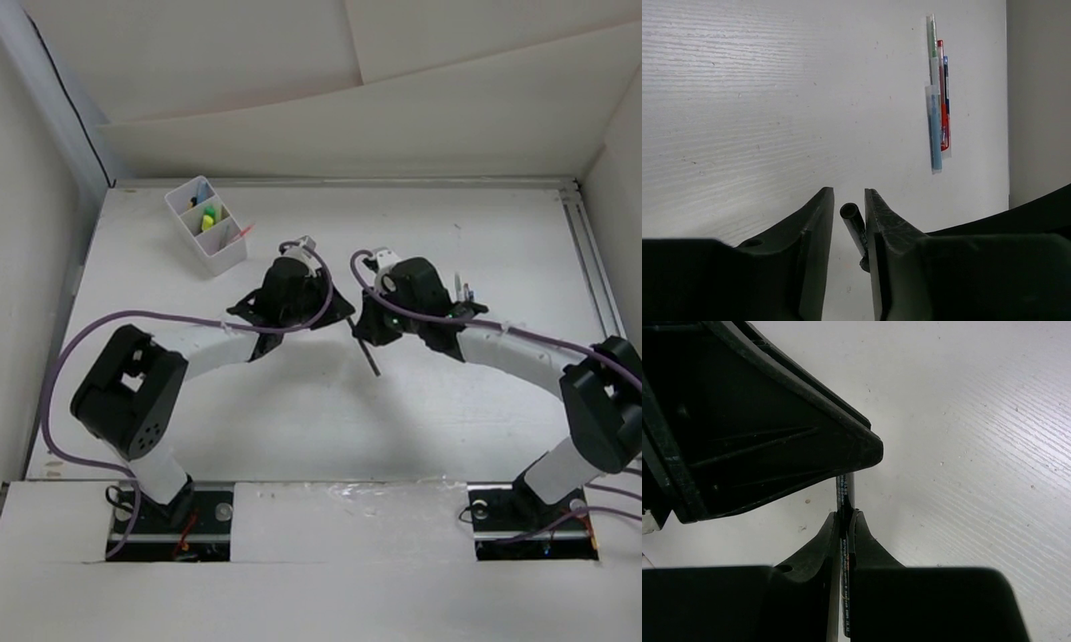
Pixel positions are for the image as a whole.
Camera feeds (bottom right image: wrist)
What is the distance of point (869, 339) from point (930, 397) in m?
0.075

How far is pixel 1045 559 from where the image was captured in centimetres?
18.5

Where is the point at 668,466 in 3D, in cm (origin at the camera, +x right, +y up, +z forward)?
(-5.9, 0.5, 8.2)

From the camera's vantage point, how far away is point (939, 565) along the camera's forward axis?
211 mm

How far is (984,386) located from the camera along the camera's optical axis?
19.5cm

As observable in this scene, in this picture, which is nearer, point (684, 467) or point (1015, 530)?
point (684, 467)

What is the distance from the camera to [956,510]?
0.205m

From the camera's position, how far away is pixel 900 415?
0.218 m

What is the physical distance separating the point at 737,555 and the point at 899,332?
0.270m

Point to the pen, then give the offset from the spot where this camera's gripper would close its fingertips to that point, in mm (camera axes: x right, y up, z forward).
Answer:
[845, 488], offset (-1, 17, -11)

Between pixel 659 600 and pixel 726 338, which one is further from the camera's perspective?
pixel 726 338

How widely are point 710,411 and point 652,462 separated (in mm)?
24

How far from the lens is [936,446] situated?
20.9cm

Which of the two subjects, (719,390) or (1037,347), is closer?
(719,390)

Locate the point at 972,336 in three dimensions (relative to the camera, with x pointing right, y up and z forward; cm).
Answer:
(8.6, 11.0, 19.6)

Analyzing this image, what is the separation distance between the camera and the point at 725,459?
0.092 metres

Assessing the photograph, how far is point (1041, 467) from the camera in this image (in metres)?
0.184
